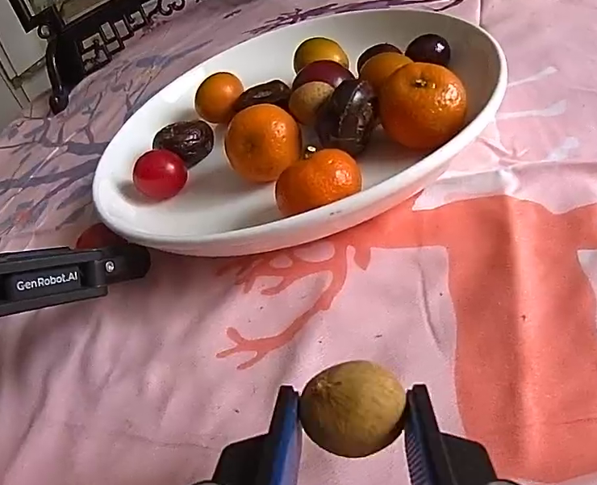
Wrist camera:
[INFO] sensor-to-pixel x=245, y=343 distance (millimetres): 203
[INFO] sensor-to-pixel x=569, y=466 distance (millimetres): 120
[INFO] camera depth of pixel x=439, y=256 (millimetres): 200
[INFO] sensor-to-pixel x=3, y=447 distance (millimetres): 201
